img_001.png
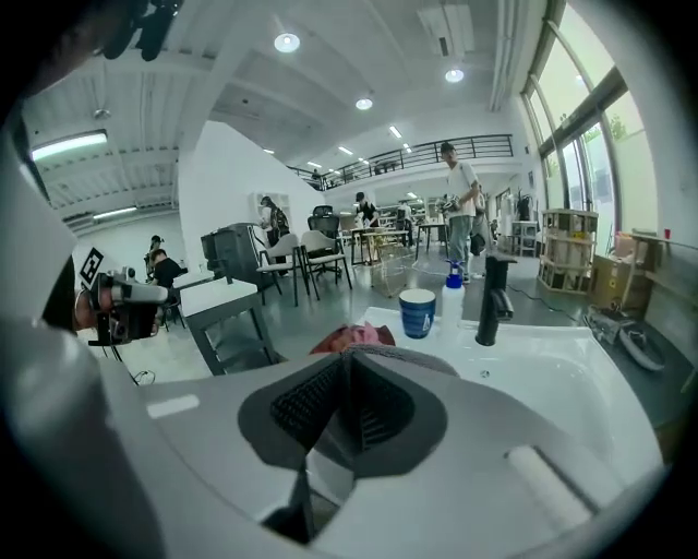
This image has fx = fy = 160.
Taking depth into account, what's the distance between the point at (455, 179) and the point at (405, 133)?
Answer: Roughly 5.56 m
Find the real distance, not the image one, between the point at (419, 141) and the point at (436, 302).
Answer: Roughly 6.58 m
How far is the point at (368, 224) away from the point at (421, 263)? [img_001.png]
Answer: Roughly 1.29 m
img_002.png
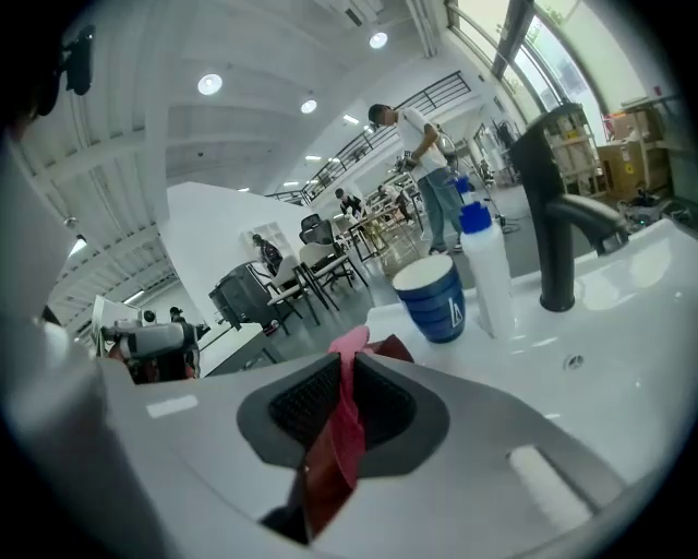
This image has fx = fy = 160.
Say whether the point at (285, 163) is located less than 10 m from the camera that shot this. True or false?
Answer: True
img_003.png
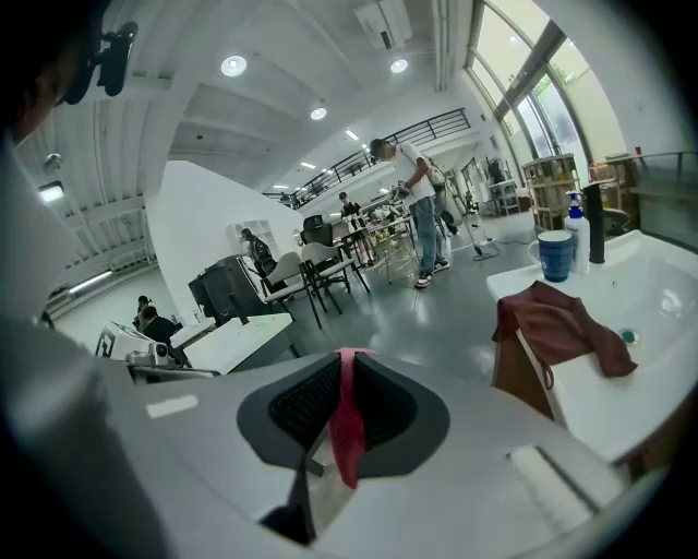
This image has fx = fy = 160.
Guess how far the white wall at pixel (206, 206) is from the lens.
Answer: Roughly 2.58 m
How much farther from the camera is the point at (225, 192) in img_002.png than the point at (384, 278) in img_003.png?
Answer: 1.04 m
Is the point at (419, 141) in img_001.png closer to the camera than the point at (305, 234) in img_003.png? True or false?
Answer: False
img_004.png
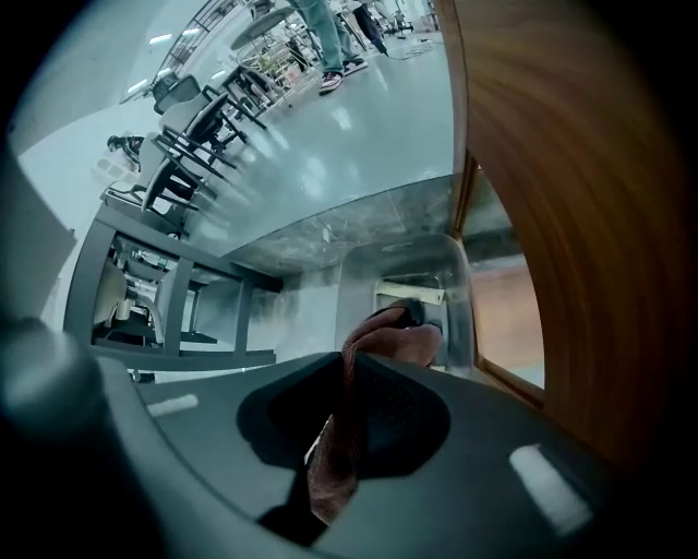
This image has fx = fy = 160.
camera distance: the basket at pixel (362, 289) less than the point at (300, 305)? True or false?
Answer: True
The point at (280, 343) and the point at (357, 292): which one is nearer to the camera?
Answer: The point at (357, 292)
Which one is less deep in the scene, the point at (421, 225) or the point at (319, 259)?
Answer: The point at (421, 225)
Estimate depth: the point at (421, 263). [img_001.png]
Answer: Roughly 3.03 m
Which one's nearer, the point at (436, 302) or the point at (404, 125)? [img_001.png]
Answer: The point at (436, 302)
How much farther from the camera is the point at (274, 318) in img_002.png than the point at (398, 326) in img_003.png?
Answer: 1.20 m
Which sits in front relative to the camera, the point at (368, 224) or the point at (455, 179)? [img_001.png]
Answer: The point at (455, 179)
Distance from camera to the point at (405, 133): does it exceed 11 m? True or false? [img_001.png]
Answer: False
